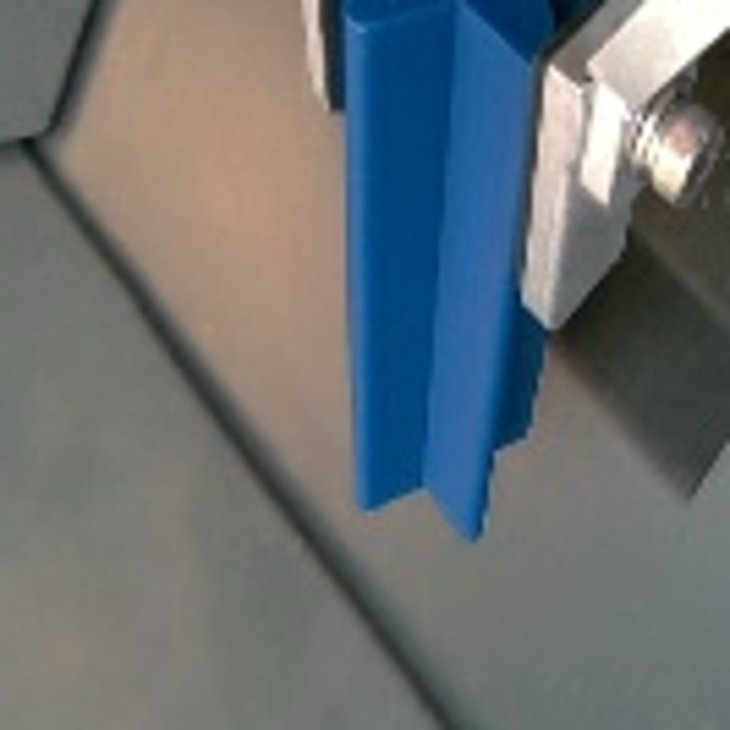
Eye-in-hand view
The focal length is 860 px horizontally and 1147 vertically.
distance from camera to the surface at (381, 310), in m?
about 0.143 m

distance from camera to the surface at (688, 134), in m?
about 0.097 m

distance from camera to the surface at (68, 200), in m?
about 0.392 m

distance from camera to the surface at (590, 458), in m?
about 0.279 m

